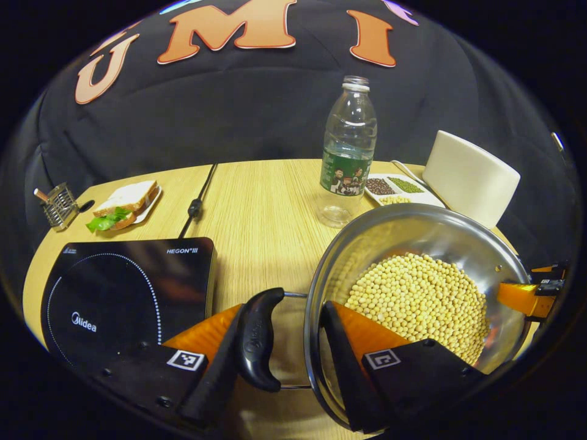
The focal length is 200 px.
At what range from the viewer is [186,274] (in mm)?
150

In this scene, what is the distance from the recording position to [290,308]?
18.3 cm

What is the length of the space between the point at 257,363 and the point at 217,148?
524 mm

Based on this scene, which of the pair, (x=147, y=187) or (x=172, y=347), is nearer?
(x=172, y=347)

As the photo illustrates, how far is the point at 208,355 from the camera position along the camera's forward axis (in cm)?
6.6

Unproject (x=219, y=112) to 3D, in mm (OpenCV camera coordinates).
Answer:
(-178, -306, 394)

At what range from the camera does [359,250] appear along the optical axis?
183 mm

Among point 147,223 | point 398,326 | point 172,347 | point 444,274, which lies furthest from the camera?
point 147,223

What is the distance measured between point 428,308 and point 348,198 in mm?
186

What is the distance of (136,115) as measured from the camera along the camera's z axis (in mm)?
335

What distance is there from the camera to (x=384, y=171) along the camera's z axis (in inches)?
17.99

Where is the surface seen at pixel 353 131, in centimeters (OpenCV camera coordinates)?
(7.0, -11.5, 19.7)

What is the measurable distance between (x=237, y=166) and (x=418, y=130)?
1.721 feet

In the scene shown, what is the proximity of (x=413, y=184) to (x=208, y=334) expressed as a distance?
0.464 m

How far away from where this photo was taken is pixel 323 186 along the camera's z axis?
0.860 feet

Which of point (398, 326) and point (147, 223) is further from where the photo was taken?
point (147, 223)

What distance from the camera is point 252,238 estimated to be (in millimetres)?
262

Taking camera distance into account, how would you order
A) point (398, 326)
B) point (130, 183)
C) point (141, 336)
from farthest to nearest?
point (130, 183) → point (398, 326) → point (141, 336)

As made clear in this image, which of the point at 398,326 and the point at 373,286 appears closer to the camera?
the point at 398,326

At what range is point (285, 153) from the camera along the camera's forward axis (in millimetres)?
491

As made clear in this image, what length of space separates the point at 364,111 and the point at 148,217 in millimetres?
383

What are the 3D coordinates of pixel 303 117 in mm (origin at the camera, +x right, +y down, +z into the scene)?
(29, -290, 423)

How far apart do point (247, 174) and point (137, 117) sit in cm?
40.2
